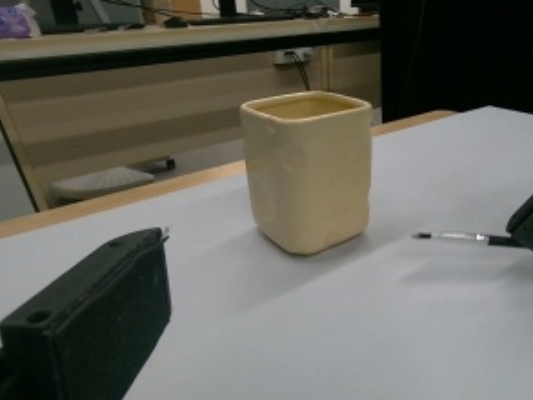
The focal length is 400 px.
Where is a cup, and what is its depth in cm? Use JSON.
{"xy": [306, 128], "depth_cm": 25.8}
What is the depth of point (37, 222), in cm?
42.7
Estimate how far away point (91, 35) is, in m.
1.192
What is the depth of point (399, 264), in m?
0.299
